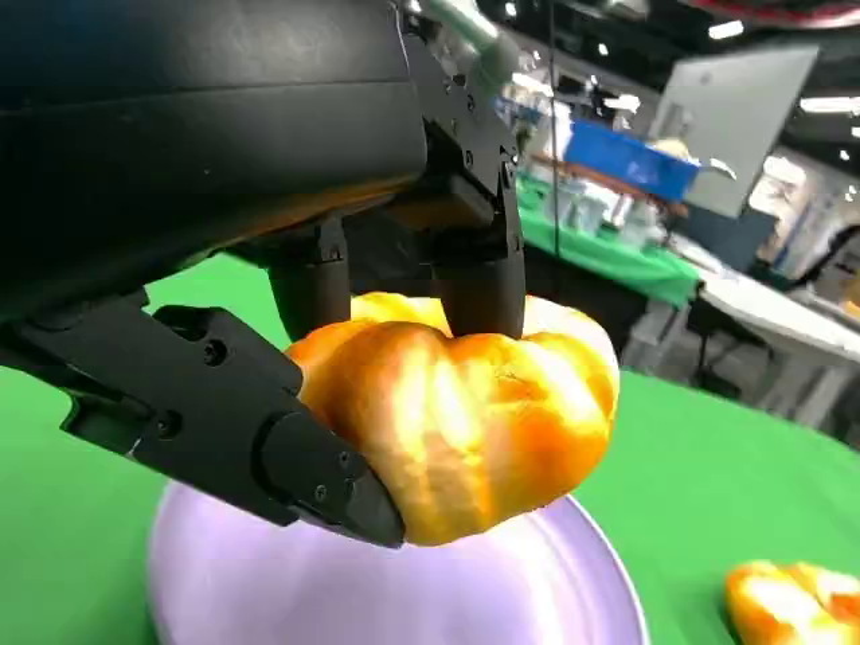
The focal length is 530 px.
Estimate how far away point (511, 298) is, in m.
0.140
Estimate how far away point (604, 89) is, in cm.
554.4
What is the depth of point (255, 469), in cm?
9.0
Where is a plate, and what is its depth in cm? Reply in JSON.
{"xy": [403, 590], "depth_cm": 21.5}
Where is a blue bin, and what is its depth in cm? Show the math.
Position in the image: (632, 155)
Endpoints: (568, 138), (689, 183)
Size in pixels = √((689 - 568)² + (183 - 138)²) = 129 px
Actual size ≈ 23.2 cm
Distance = focal length × actual size / size in pixels = 530 × 23.2 / 129 = 95.3 cm
